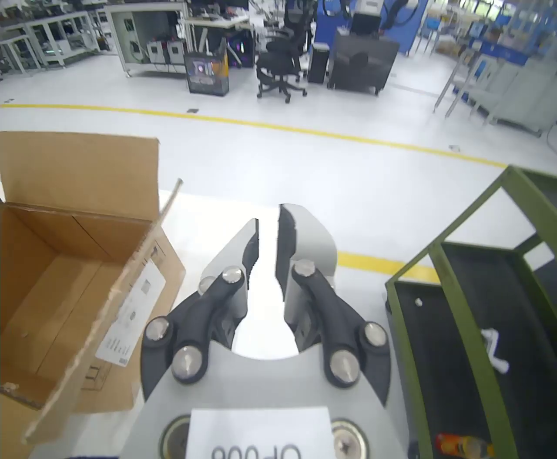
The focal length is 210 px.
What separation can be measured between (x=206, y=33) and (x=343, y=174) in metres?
2.382

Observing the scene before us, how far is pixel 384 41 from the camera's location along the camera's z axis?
96.80 inches

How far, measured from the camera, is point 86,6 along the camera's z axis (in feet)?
10.936

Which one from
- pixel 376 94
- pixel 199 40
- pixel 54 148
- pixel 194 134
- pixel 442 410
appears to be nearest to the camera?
pixel 54 148

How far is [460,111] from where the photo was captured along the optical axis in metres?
2.917

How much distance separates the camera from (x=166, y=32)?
2809 mm

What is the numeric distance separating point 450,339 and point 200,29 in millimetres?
3653

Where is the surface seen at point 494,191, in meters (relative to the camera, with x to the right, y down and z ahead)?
(0.588, -0.071, 0.515)

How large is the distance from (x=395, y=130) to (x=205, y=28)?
2509mm

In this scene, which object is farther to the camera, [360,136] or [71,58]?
[71,58]

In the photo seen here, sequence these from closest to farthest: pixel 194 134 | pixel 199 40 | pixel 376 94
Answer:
pixel 194 134 → pixel 199 40 → pixel 376 94

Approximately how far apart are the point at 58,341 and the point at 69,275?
135mm

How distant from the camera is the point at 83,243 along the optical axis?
1.280ft

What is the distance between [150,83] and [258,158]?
7.347 feet

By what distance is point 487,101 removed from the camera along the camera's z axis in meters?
2.684

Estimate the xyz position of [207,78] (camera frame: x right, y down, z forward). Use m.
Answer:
(-0.807, -1.699, 2.493)

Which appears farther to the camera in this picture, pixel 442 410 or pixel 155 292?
pixel 442 410

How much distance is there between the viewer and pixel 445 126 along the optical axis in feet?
8.283

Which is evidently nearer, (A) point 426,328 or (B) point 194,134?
(A) point 426,328

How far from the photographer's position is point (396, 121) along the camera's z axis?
2480 mm

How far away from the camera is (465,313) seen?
568 millimetres

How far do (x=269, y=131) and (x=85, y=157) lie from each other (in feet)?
6.505

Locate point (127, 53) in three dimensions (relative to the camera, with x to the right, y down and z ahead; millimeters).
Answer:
(-2042, -2308, 2748)
